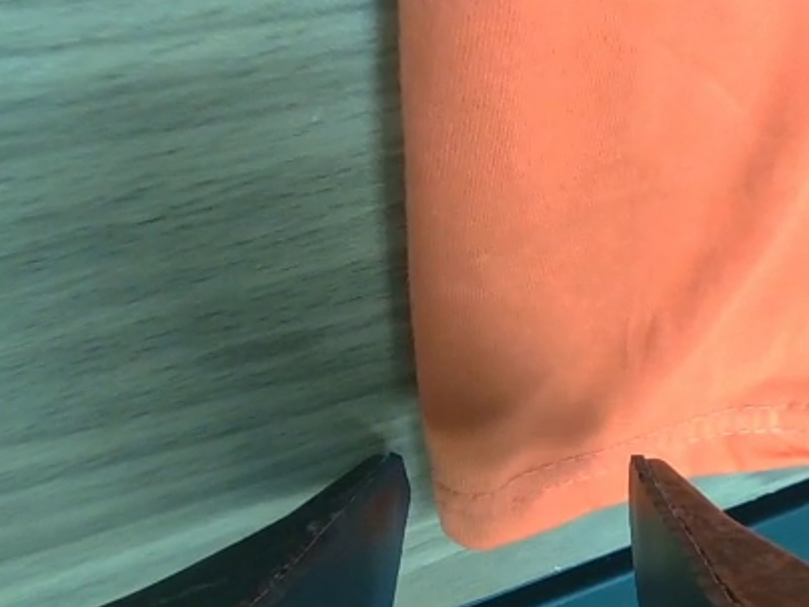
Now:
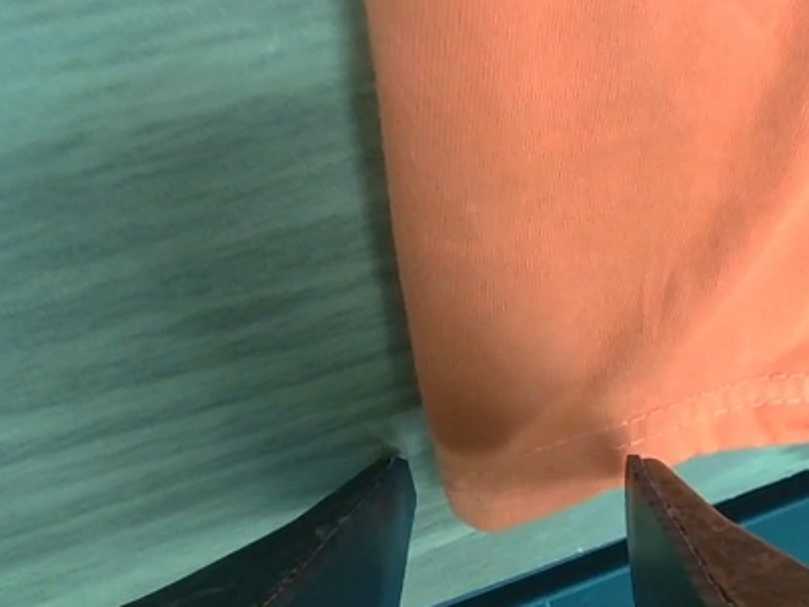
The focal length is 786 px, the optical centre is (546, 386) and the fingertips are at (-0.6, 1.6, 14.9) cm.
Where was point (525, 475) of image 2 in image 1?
[515, 496]
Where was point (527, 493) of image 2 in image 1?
[516, 514]
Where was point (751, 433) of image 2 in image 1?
[722, 460]
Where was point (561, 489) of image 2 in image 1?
[547, 510]
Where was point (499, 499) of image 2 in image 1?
[489, 519]
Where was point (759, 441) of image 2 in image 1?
[729, 467]
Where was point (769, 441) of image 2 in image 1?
[738, 467]
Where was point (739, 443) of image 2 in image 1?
[710, 469]
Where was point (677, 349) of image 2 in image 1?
[657, 383]
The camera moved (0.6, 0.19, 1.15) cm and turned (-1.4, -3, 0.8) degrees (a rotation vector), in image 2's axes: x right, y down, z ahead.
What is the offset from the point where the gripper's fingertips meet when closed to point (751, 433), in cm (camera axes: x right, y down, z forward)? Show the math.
Match in image 1: (722, 460)
Lens distortion: small, but the point shifts too little to triangulate reliably
Estimated depth ≈ 17.3 cm
Right of the camera = (x − centre x) × depth ÷ focal length = (751 − 546) × 17.3 ÷ 786 = 4.5 cm
Down from the camera = (y − centre y) × depth ÷ focal length = (433 − 386) × 17.3 ÷ 786 = 1.0 cm
Offset = (right, down, depth) − fingertips = (4.5, 1.0, 17.3) − (-0.6, 1.6, 14.9) = (5.1, -0.6, 2.4) cm
Between the fingers? no
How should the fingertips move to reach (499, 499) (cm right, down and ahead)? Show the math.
Match in image 1: (489, 519)
Lens distortion: small
Without the rotation = (489, 519) rotated by (1.4, 3, -0.8) degrees = (532, 500)
Parallax in x = 532 − 499 = 33 px
Pixels from centre = 532 − 546 = -14 px
Depth = (focal length × move right − pixels from centre × move ahead) ÷ parallax = (786 × 0.6 − (-14) × 1.15) ÷ 33 = (471.6 − (-16.1)) ÷ 33 = 487.7 ÷ 33 = 14.8 cm
Right of the camera = (x − centre x) × depth ÷ focal length = (499 − 546) × 14.8 ÷ 786 = -0.9 cm
Down from the camera = (y − centre y) × depth ÷ focal length = (499 − 386) × 14.8 ÷ 786 = 2.1 cm
Offset = (right, down, depth) − fingertips = (-0.9, 2.1, 14.8) − (-0.6, 1.6, 14.9) = (-0.3, 0.5, -0.1) cm
Between the fingers? yes
